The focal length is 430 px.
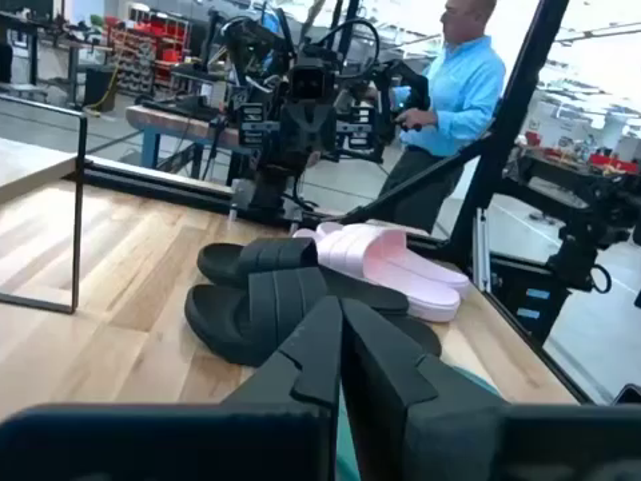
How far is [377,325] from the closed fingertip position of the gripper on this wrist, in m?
0.023

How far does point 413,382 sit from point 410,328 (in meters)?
0.492

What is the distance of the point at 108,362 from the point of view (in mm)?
354

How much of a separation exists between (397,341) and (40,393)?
328mm

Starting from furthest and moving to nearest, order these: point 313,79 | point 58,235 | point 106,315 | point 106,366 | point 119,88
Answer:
point 119,88 → point 313,79 → point 58,235 → point 106,315 → point 106,366

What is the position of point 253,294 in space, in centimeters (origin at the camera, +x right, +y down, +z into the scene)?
(-6.7, 5.4, 42.8)

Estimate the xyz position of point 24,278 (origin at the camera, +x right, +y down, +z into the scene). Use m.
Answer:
(-0.305, 0.039, 0.432)

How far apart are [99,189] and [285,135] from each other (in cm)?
34.0

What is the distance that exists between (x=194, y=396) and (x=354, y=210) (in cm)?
54.8

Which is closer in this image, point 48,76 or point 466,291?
point 466,291

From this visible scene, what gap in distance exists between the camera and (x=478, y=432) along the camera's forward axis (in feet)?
0.138

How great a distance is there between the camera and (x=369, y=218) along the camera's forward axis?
2.739ft

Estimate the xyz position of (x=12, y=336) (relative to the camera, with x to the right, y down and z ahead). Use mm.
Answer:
(-260, 81, 353)

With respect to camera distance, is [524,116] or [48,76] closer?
[524,116]

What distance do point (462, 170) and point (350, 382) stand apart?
32.47 inches

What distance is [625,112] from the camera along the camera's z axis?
3686 millimetres

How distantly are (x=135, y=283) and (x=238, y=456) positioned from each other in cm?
48.8

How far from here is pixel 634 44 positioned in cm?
357.6

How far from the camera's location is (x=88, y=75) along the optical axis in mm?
3908

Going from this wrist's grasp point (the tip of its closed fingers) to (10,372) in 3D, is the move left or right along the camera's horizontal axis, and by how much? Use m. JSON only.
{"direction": "left", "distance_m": 0.242}

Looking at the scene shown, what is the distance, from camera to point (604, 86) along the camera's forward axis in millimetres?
3700

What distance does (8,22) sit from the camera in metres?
3.776

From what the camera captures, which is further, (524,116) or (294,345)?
(524,116)

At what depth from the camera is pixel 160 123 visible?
1725 mm

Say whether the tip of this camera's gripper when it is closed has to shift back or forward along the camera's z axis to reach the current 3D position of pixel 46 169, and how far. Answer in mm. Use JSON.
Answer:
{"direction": "forward", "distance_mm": 198}

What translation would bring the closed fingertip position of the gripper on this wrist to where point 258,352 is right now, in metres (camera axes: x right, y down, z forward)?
(-0.065, 0.083, 0.289)

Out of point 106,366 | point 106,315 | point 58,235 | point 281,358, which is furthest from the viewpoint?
point 58,235
